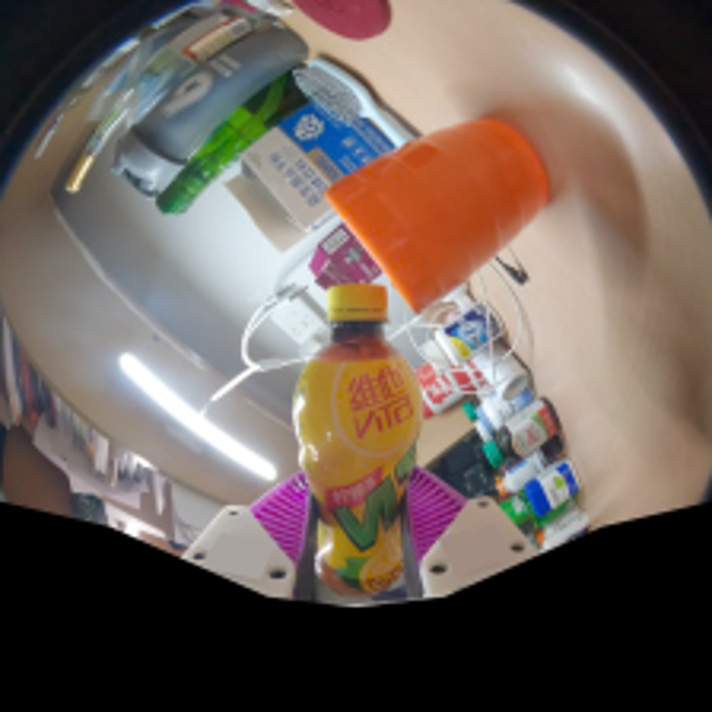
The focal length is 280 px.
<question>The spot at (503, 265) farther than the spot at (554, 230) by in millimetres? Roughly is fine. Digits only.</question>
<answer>86</answer>
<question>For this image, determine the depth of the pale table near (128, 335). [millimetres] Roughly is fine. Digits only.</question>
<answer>339</answer>
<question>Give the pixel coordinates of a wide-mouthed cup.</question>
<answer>(449, 198)</answer>
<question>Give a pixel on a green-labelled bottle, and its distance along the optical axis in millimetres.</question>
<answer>(198, 154), 215 mm</answer>
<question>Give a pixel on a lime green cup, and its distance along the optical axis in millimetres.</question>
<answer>Lime green cup not found</answer>
